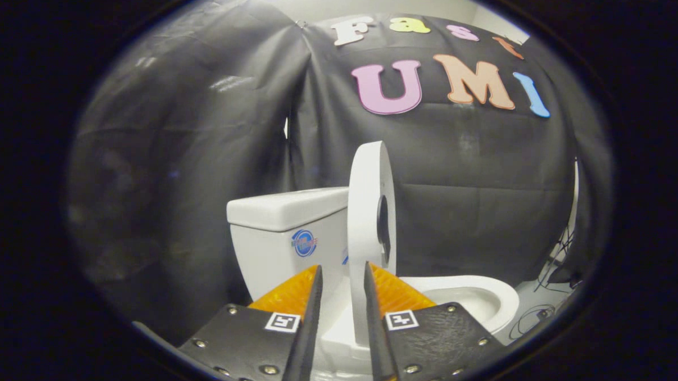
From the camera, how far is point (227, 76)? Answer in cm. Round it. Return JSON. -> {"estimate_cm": 45}
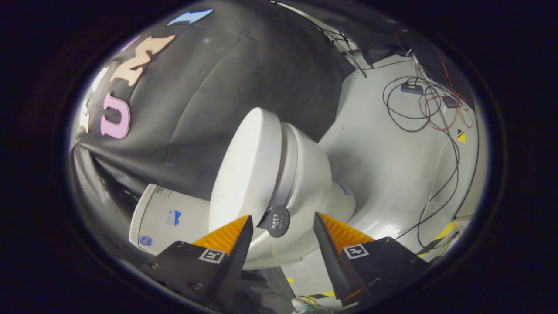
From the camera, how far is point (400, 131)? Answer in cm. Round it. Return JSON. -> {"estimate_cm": 38}
